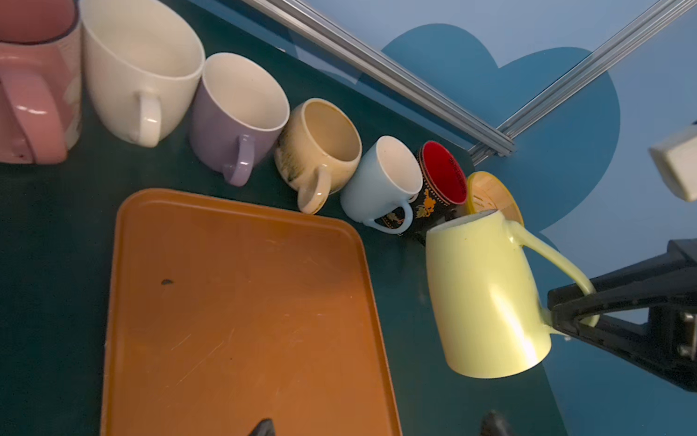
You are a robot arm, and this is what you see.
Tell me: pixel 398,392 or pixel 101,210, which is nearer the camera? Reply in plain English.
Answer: Pixel 101,210, I think.
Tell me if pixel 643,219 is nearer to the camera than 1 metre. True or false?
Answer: true
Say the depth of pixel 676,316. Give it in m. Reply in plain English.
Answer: I'd estimate 0.158 metres.
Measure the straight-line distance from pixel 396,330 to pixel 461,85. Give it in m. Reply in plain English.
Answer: Best guess: 0.500 metres.
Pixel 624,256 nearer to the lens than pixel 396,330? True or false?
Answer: false
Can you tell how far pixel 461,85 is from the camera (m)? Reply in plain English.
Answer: Depth: 0.659 metres.
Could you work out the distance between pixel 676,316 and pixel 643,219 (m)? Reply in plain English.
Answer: 0.524 metres
